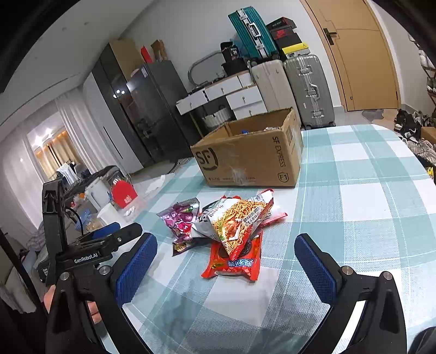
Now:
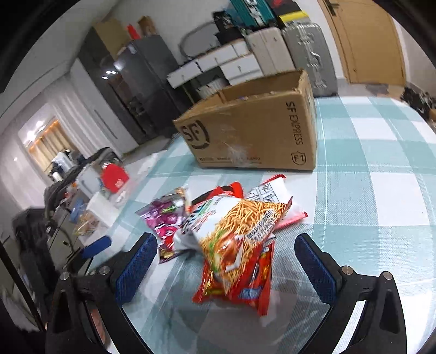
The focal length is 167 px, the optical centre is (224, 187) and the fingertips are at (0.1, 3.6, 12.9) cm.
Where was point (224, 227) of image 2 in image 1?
[228, 214]
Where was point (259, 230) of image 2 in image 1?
[251, 217]
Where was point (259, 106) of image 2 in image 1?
[254, 139]
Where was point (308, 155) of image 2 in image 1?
[290, 174]
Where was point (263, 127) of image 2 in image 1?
[257, 154]
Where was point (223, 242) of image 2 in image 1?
[227, 222]
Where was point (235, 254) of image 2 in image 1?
[235, 229]
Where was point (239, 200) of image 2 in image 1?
[238, 200]
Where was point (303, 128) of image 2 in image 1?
[284, 154]
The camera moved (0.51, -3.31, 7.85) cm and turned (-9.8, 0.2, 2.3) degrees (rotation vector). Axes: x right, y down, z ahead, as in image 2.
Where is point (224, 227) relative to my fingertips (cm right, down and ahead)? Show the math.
Match in image 1: (228, 214)
Lens distortion: small
With the camera's turn undone = (228, 214) rotated by (9.8, -0.2, -2.3) degrees = (228, 185)
Disparity in y = 185 - 227 = -42 px
Pixels from centre = 185 - 187 = -2 px
Depth = (focal length * move down - pixels from centre * move ahead) / disparity = (167 * (-3.31) - (-2) * 7.85) / (-42) = (-552.77 - (-15.7)) / (-42) = -537.07 / (-42) = 12.8 cm
Right of the camera = (x - centre x) * depth / focal length = (224 - 224) * 12.8 / 167 = 0.0 cm
Down from the camera = (y - centre y) * depth / focal length = (227 - 187) * 12.8 / 167 = 3.1 cm
From the fingertips = (right, down, depth) - fingertips = (0.0, 3.1, 12.8) - (0.1, 3.6, 12.9) = (-0.1, -0.5, -0.1) cm
Would the fingertips close on that exact spot? yes
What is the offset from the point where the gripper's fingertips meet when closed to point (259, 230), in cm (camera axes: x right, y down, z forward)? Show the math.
Match in image 1: (251, 217)
Lens distortion: small
With the camera's turn undone = (251, 217) rotated by (9.8, -0.2, -2.3) degrees = (251, 187)
Disparity in y = 187 - 230 = -43 px
Pixels from centre = 187 - 187 = 0 px
Depth = (focal length * move down - pixels from centre * move ahead) / disparity = (167 * (-3.31) - 0 * 7.85) / (-43) = (-552.77 - 0) / (-43) = -552.77 / (-43) = 12.9 cm
Right of the camera ≈ 2.8 cm
Down from the camera ≈ 3.5 cm
From the fingertips = (right, down, depth) - fingertips = (2.8, 3.5, 12.9) - (0.1, 3.6, 12.9) = (2.7, -0.1, 0.0) cm
Would the fingertips close on that exact spot? maybe
